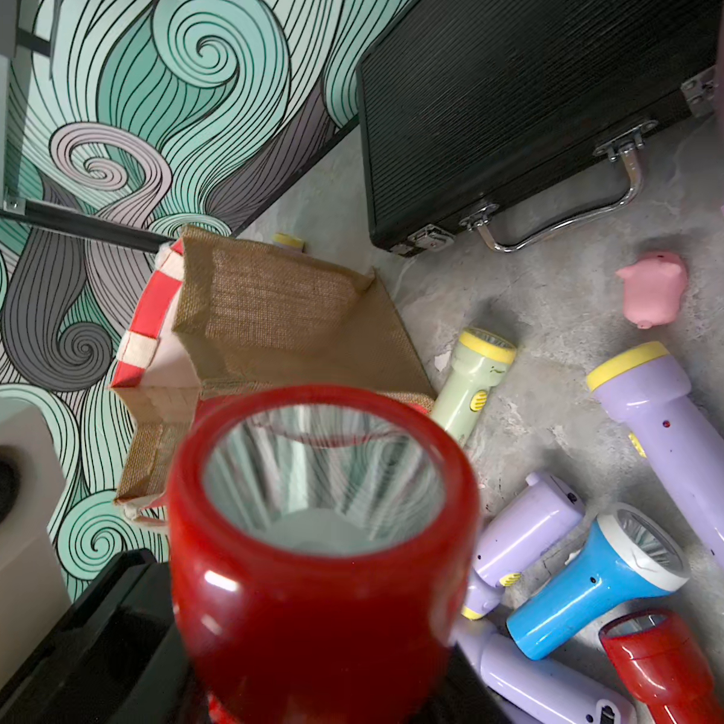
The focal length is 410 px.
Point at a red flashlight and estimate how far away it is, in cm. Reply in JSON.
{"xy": [648, 642], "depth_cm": 23.3}
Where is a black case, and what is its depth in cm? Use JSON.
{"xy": [495, 86], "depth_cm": 31.0}
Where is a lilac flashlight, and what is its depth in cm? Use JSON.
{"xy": [640, 385], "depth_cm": 24.3}
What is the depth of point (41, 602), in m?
0.112
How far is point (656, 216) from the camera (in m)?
0.273
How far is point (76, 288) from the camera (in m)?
0.772
